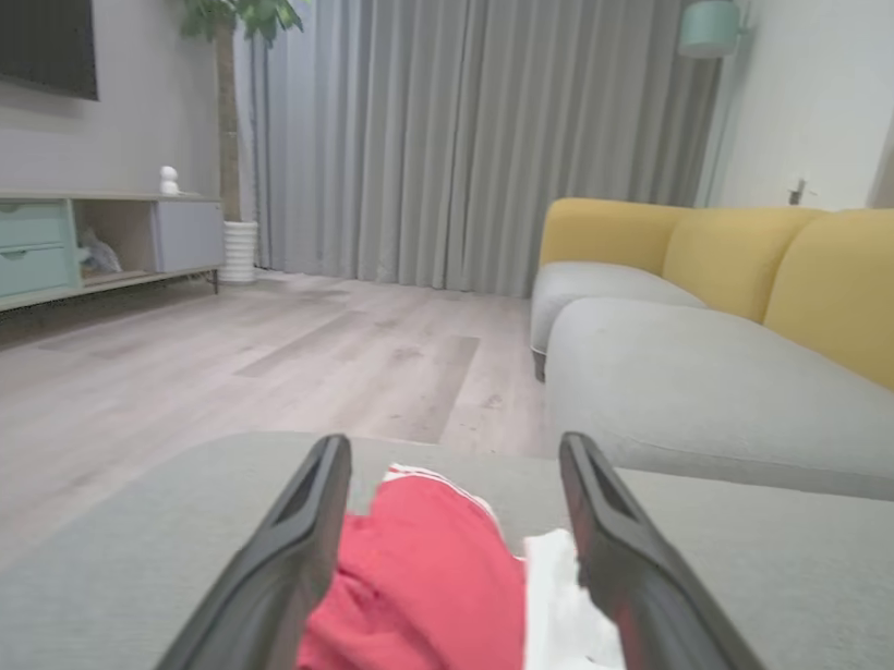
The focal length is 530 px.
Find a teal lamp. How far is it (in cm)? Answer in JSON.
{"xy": [710, 28], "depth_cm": 256.8}
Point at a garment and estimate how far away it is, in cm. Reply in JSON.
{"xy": [410, 653], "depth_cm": 19.7}
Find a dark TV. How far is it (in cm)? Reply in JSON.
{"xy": [12, 37], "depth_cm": 175.1}
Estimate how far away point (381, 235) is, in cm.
366.2
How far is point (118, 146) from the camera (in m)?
2.433
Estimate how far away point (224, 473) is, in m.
0.420
